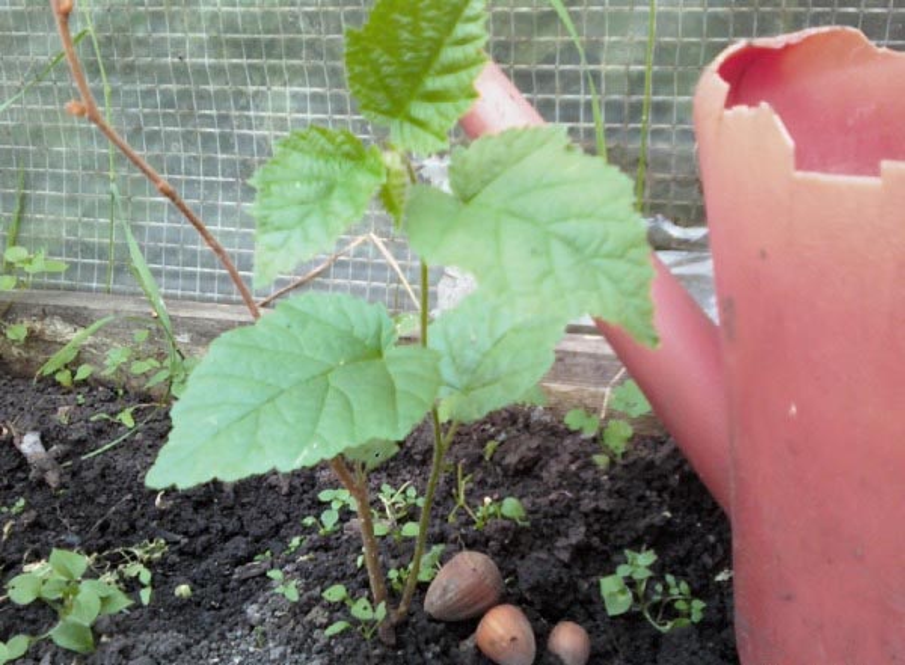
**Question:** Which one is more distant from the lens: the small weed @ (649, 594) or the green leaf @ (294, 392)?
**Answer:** small weed

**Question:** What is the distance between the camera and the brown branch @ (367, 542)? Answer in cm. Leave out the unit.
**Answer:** 51.3

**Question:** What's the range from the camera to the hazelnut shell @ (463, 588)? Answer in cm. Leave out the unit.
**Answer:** 52.6

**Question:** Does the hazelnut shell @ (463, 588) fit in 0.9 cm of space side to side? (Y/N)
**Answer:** N

